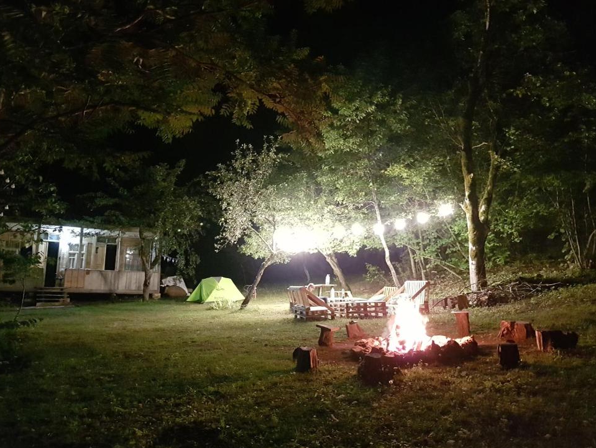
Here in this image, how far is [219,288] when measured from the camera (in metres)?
20.5

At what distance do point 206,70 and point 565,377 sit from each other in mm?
5261

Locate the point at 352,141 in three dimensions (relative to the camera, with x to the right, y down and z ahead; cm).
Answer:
(177, -267, 1566)

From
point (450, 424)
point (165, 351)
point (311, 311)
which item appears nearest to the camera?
point (450, 424)

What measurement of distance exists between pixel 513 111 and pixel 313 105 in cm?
1186

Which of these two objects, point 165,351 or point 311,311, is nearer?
point 165,351

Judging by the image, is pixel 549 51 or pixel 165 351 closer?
pixel 165 351

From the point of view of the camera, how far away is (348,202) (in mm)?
17138

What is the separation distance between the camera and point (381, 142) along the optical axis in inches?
626

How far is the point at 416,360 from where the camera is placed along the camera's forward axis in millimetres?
6755

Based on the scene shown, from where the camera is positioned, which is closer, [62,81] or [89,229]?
[62,81]

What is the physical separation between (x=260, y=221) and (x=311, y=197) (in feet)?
6.92

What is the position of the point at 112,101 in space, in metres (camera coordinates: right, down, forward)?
(-2.02, -1.33, 5.21)

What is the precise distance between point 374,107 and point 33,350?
1142 cm

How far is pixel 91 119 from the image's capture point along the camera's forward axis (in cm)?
552

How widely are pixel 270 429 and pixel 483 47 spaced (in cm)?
1249

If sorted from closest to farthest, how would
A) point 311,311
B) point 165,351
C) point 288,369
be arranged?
point 288,369, point 165,351, point 311,311

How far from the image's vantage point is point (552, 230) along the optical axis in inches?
704

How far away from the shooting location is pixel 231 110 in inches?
204

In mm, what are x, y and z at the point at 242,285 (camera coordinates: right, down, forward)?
(-3585, 3924, 30709)

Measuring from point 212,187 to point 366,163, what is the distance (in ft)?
20.4

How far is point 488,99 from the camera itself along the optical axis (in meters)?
14.6

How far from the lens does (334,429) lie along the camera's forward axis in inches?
178
